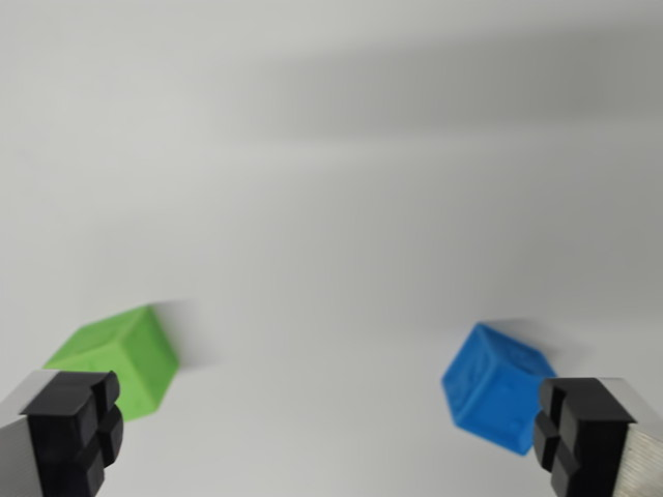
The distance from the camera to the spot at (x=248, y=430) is 16.2 in.
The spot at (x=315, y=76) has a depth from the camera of 12.8 in.
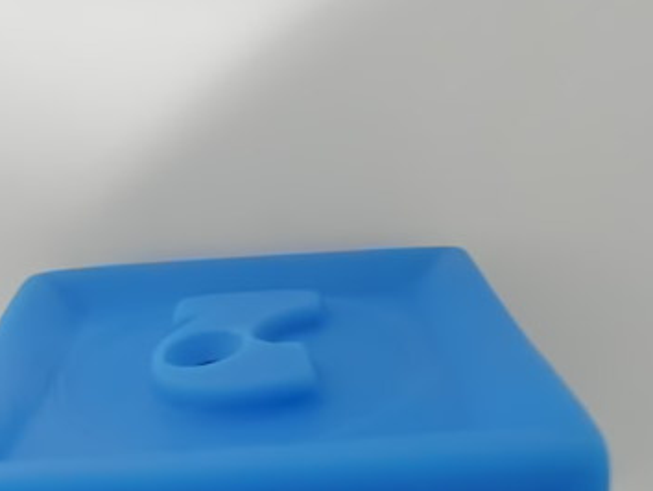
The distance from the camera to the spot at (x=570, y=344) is 5.1 in.
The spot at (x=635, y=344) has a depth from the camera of 5.1 in.
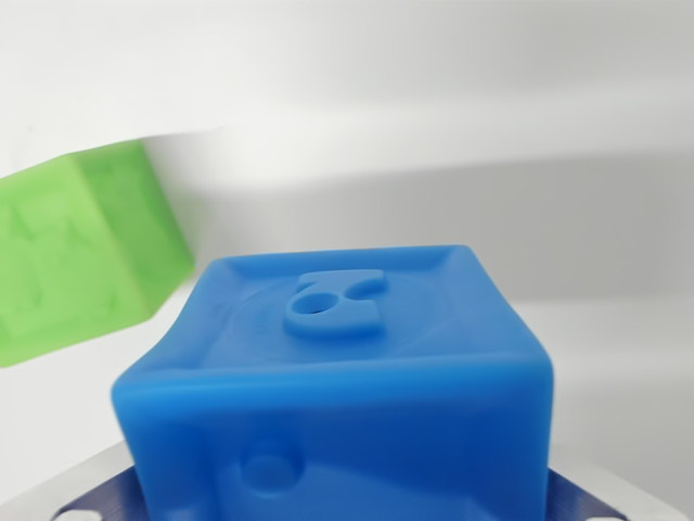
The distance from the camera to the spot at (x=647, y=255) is 8.8 in.
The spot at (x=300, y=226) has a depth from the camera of 8.7 in.
